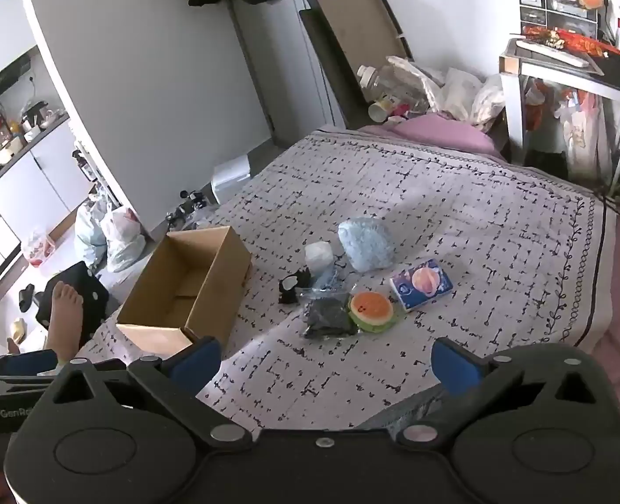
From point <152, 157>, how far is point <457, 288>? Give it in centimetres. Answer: 143.7 cm.
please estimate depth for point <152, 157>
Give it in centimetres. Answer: 137.4 cm.
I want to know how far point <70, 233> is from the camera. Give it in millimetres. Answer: 1968 mm.
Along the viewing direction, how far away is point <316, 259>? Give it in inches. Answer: 19.8 in.
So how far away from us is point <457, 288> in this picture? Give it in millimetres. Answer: 408 mm.
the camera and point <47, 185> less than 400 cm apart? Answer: Yep.
